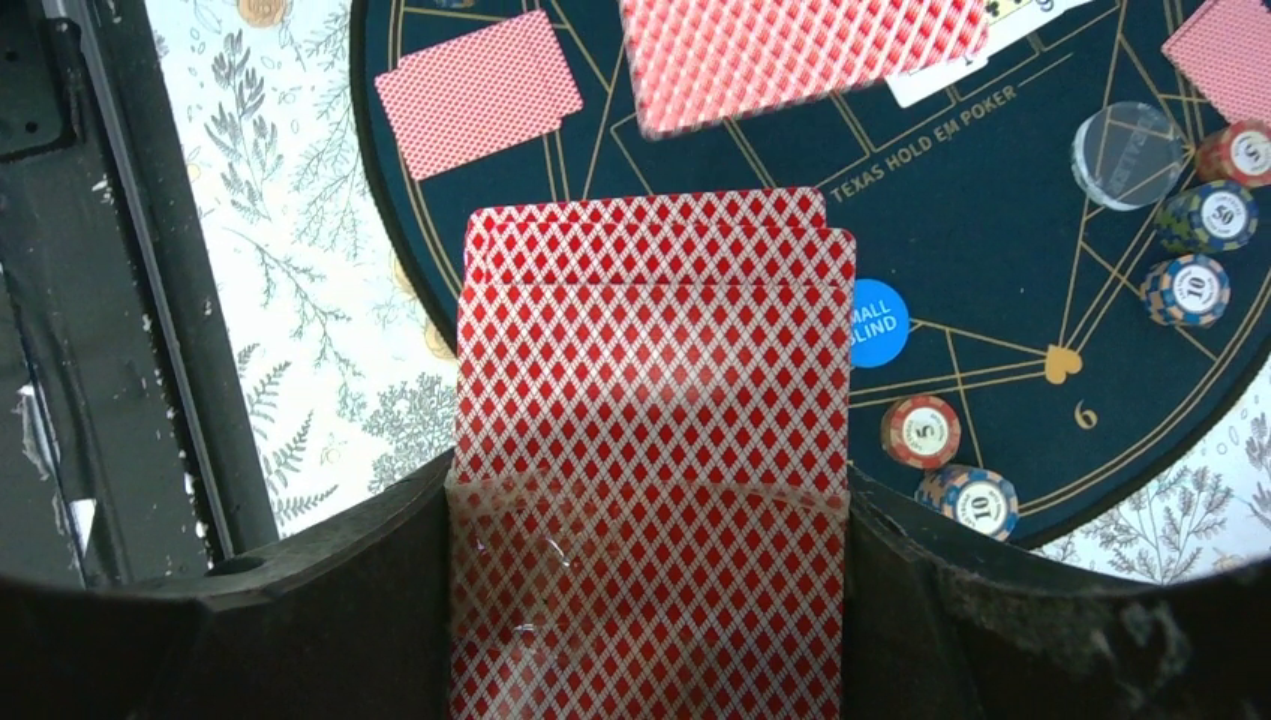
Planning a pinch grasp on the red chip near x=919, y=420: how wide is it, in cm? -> 4.3 cm
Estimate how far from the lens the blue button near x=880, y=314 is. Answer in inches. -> 14.4 in
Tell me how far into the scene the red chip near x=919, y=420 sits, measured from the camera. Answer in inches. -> 14.0 in
